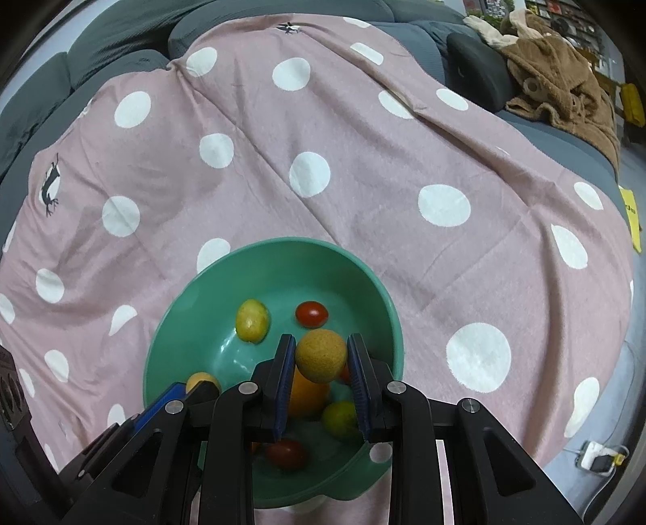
Teleop here, how wide is the yellow-green fruit at (252, 320) so I can set the jaws, in centimetres? Just the number.
3.5
How distant is the pink cloth at (363, 141) from the green bowl at (363, 266), in centimetres? Just the number.
23.6
What's the z-distance of the rough tan-yellow fruit at (320, 355) from the camera, in centimetres? Just the number.
10.8
